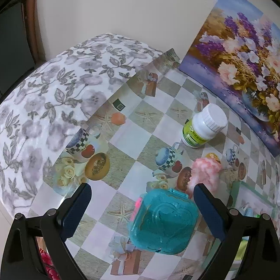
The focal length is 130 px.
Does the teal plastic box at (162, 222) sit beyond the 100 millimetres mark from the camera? Yes.
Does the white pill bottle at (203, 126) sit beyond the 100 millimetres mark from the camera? Yes.
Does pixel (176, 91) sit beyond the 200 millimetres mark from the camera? Yes.
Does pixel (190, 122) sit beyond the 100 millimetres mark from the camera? Yes.
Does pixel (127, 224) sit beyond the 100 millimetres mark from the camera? Yes.
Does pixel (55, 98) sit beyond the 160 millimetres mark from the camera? Yes.
